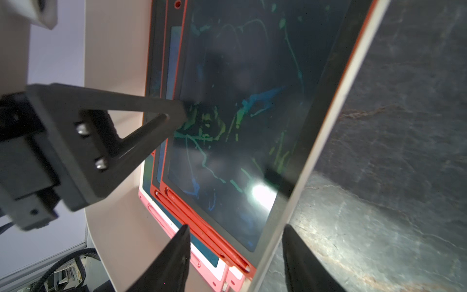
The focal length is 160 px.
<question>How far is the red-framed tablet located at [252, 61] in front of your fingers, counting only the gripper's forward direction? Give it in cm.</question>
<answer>6.5 centimeters in the pointing direction.</answer>
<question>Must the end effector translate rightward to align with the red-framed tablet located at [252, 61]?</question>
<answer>Yep</answer>
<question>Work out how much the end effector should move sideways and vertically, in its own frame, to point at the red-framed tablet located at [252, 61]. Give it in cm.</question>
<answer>It's 1.1 centimeters right and 8.4 centimeters up in the gripper's frame.</answer>
